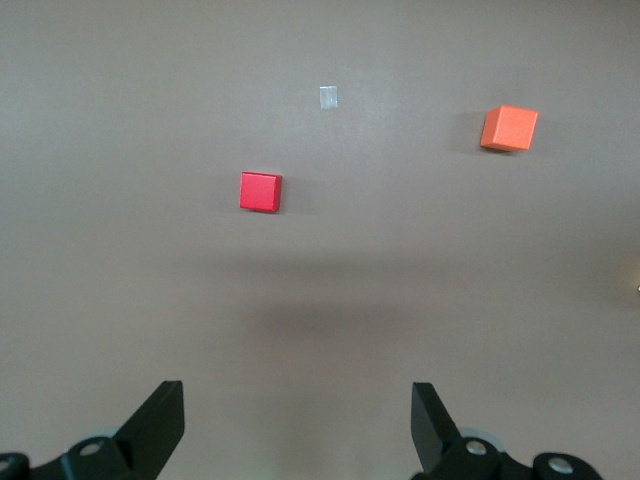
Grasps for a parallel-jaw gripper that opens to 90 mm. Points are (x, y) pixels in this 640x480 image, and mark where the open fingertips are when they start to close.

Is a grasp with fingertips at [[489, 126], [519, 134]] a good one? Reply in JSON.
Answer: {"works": false, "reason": "too_narrow"}

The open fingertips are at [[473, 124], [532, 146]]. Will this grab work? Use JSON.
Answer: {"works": true}

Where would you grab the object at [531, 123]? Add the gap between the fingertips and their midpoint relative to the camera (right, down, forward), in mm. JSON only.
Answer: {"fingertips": [[473, 122], [534, 138]], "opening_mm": 86, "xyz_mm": [245, -155, 522]}

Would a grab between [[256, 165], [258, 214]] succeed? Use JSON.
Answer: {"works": true}

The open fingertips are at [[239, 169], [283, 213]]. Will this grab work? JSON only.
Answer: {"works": true}

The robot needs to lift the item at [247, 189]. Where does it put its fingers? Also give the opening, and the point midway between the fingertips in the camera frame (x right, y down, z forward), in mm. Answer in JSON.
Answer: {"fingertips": [[238, 188], [287, 193]], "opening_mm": 70, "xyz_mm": [-85, -75, 548]}

